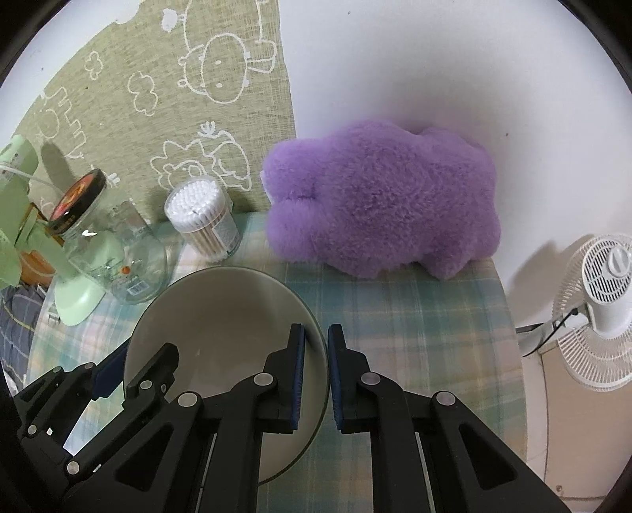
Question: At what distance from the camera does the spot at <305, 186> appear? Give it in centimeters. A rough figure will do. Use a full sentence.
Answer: The spot at <305, 186> is at a depth of 19 cm.

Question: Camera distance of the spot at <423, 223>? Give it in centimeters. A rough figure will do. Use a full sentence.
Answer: The spot at <423, 223> has a depth from the camera of 17 cm.

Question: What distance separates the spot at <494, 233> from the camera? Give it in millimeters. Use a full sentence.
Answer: The depth of the spot at <494, 233> is 179 mm.

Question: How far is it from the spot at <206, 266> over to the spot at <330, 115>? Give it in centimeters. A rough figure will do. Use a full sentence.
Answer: The 3D distance between the spot at <206, 266> and the spot at <330, 115> comes to 19 cm.

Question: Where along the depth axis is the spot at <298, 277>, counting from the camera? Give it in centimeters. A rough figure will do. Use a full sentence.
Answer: The spot at <298, 277> is at a depth of 22 cm.

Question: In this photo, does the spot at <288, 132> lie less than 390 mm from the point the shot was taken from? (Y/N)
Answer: Y.

